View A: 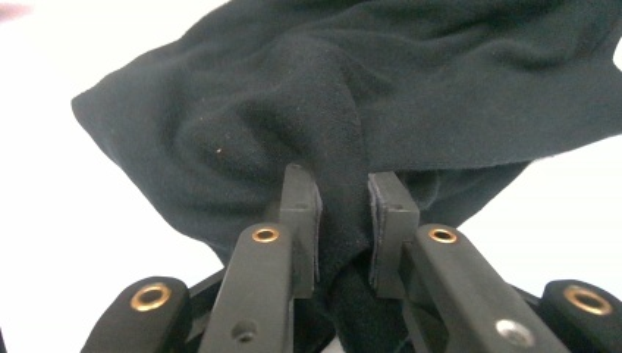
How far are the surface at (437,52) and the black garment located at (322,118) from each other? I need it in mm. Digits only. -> 82
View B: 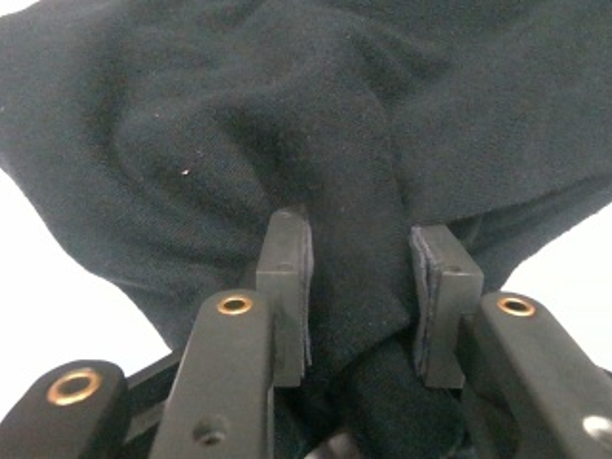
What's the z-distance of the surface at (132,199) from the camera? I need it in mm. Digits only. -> 109
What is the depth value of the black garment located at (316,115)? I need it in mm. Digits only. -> 108
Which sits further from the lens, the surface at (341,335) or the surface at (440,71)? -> surface at (440,71)
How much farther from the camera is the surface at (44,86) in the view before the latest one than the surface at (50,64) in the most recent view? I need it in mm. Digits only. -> 51
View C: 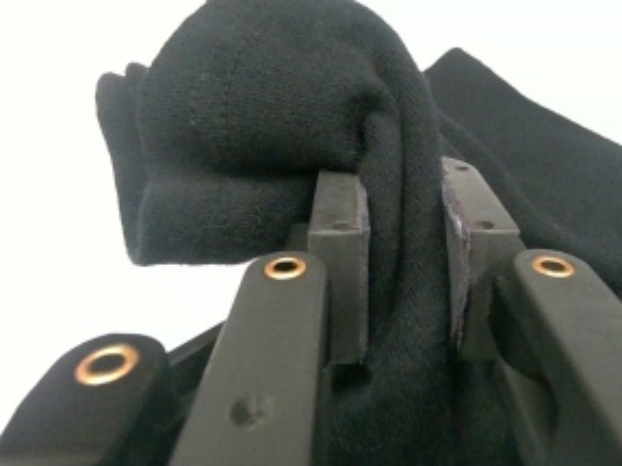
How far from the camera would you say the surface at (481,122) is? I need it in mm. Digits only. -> 190
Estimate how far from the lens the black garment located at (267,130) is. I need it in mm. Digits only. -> 107
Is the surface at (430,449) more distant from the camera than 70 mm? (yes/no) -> Yes
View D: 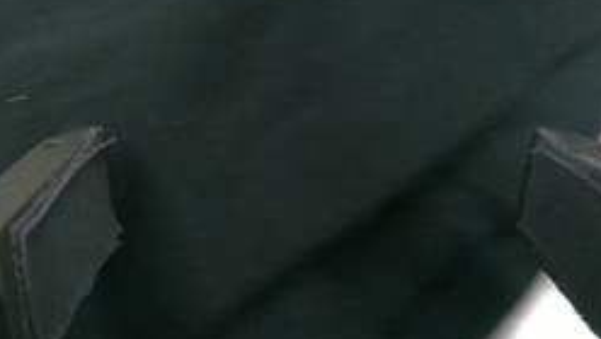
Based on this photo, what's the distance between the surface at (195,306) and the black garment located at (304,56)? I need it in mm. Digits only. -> 77
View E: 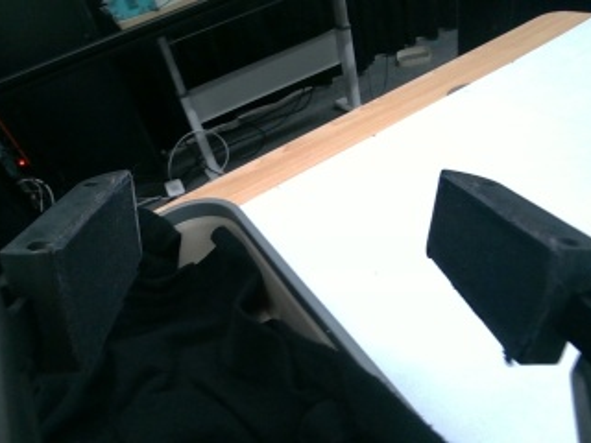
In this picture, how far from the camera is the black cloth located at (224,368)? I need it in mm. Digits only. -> 224
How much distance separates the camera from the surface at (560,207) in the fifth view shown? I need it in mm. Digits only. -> 296
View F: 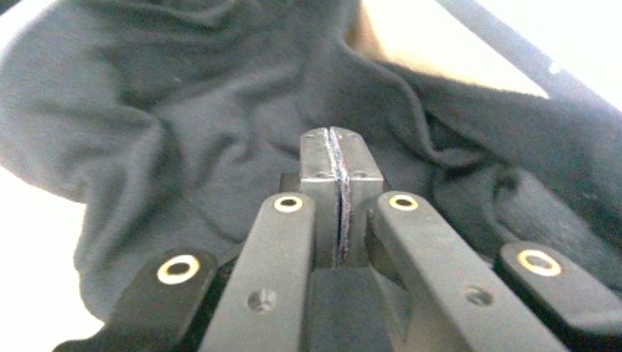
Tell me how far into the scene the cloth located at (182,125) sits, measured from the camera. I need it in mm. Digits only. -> 136
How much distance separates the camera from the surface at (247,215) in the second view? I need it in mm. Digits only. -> 106
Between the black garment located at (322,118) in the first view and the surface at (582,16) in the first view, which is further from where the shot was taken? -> surface at (582,16) in the first view
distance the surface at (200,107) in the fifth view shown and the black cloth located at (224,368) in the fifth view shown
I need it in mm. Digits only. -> 1491
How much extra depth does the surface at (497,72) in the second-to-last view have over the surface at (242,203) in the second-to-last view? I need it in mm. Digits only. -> 68
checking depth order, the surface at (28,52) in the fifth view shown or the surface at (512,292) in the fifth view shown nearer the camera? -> surface at (512,292) in the fifth view shown
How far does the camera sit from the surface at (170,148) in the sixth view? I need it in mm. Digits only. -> 130
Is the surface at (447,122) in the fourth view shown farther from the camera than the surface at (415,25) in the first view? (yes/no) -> No
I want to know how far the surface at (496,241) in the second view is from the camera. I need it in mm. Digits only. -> 107
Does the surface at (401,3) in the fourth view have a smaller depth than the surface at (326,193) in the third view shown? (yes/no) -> No
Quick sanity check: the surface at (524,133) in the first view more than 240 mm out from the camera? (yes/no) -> No
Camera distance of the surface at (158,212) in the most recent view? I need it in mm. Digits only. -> 123
